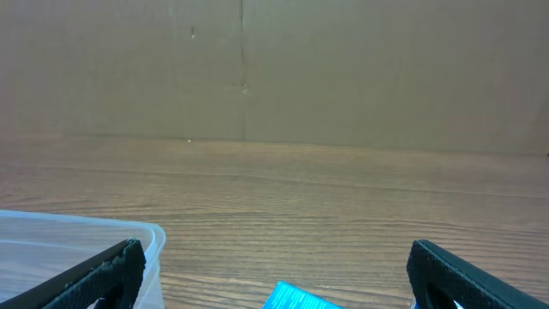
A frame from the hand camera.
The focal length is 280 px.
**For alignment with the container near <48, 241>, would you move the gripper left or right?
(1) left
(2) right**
(1) left

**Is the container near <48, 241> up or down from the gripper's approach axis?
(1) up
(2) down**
(2) down

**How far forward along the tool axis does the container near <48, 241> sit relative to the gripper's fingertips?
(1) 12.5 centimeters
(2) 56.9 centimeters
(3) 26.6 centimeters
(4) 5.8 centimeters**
(1) 12.5 centimeters

